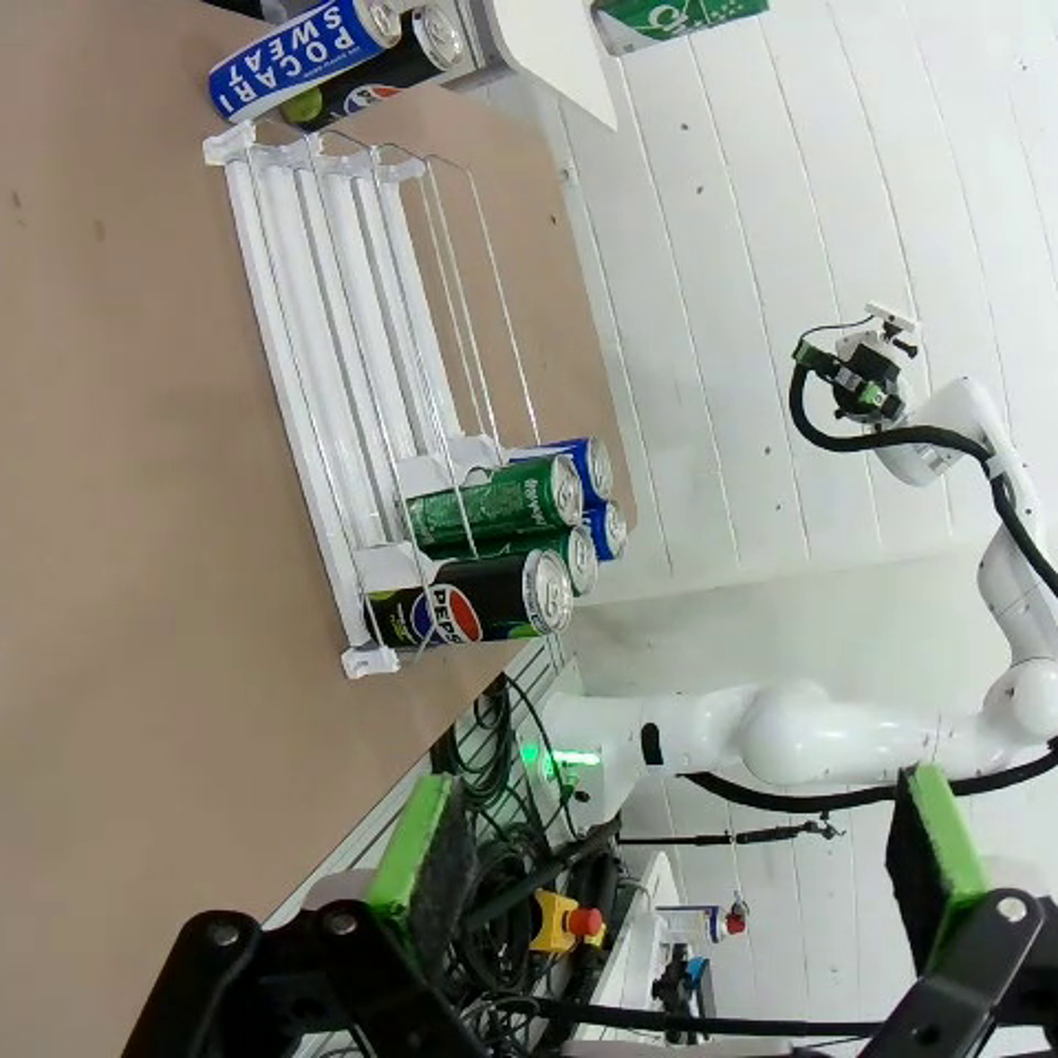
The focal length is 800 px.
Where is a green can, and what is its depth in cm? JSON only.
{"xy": [527, 497], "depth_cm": 54.3}
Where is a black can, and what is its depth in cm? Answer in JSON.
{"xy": [516, 596], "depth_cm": 48.4}
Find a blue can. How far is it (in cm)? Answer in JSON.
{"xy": [340, 34], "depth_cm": 41.0}
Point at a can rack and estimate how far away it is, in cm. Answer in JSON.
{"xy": [340, 281], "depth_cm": 56.3}
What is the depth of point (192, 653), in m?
0.41
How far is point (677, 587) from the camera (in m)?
2.19
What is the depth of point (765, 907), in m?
2.29
